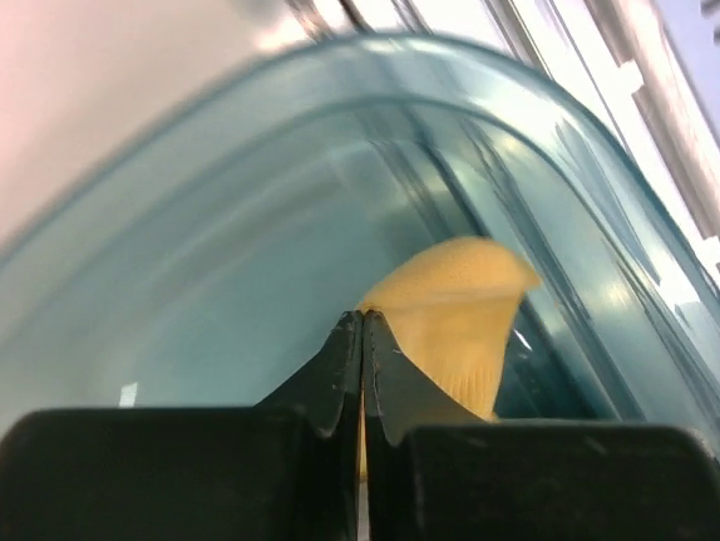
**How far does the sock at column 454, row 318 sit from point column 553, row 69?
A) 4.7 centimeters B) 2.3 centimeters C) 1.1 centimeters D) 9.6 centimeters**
D

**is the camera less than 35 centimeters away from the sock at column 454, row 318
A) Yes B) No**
A

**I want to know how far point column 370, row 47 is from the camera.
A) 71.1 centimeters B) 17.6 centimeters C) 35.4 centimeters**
B

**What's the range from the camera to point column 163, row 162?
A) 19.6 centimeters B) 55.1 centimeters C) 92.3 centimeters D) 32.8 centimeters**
A

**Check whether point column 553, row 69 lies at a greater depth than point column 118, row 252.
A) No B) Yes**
A

